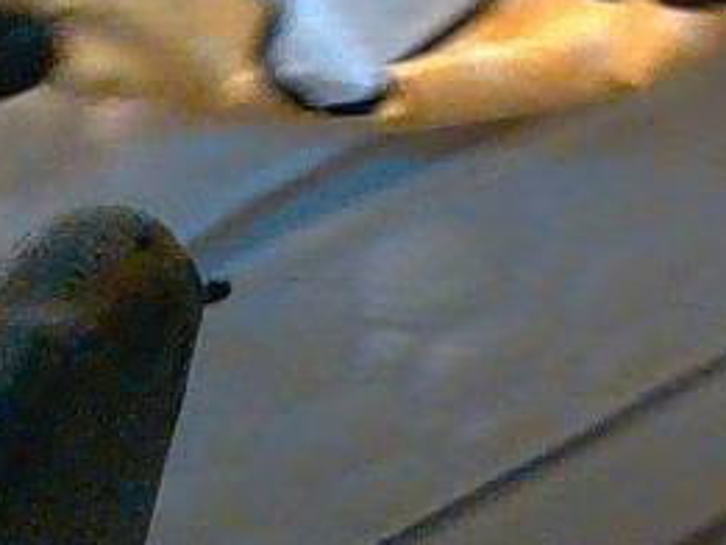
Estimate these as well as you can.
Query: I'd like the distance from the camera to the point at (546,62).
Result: 317 millimetres
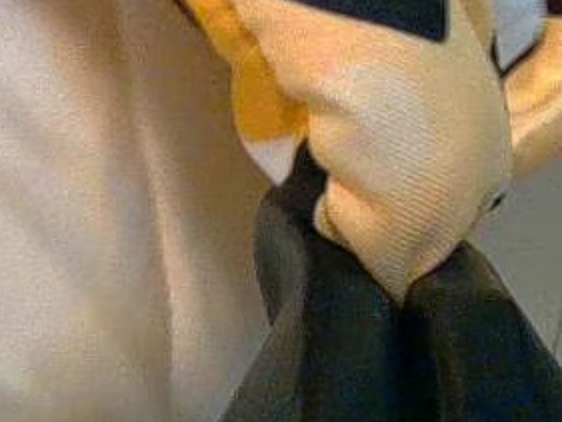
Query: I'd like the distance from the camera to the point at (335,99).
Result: 79 millimetres
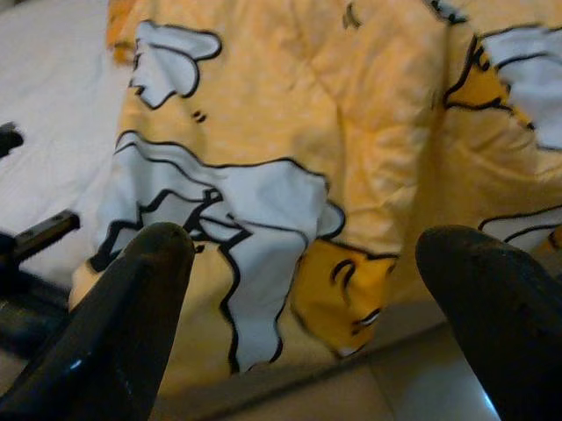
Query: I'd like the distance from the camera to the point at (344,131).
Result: 338 millimetres
